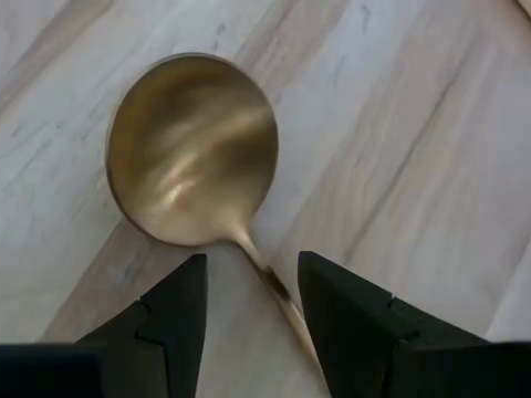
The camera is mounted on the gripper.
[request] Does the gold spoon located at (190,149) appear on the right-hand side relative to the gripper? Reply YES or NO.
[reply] NO
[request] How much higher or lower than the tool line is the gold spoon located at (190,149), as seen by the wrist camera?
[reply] up 35 millimetres
